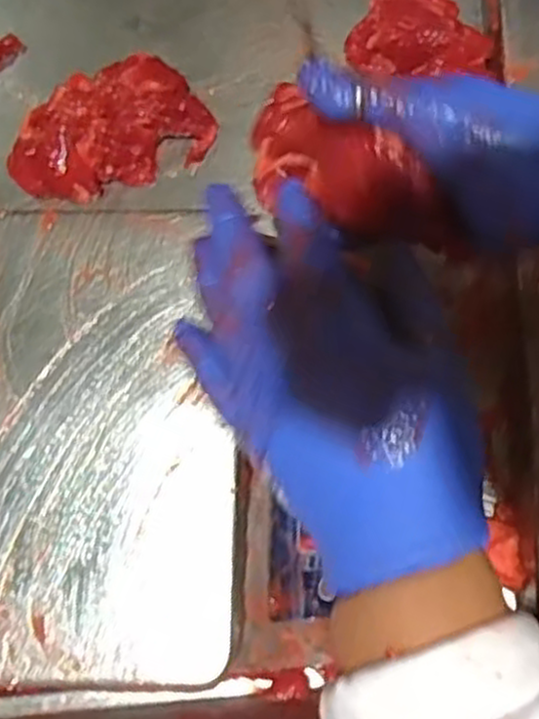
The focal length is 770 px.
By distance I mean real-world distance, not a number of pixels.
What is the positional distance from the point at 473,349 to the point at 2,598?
29.8 cm

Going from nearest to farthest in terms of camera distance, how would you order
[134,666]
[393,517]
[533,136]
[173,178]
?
1. [393,517]
2. [533,136]
3. [134,666]
4. [173,178]

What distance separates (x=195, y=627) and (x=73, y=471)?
0.092 metres

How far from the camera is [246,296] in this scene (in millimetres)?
320

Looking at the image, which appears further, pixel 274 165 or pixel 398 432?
pixel 274 165

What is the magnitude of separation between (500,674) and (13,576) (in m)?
0.228

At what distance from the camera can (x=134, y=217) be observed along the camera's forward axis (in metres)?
0.407

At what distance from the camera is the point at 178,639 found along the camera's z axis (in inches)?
14.35

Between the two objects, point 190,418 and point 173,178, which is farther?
point 173,178

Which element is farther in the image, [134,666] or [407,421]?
[134,666]

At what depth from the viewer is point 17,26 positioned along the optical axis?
58.4 centimetres

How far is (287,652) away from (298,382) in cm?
17.9

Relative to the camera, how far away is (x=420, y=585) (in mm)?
266

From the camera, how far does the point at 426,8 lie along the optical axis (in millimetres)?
518

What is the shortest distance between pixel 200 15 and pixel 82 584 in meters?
0.424

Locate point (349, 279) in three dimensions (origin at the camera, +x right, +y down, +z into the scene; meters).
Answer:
(0.032, -0.032, 0.300)

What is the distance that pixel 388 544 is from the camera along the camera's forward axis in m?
0.272

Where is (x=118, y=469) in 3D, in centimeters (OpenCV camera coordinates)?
(-7.1, 5.1, 38.4)

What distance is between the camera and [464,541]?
26.7 centimetres

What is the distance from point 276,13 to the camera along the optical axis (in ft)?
1.852

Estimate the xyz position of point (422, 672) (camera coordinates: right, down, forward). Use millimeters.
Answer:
(48, 96, 249)

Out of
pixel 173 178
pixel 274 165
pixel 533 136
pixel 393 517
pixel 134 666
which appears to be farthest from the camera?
pixel 173 178

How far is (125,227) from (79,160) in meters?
0.157
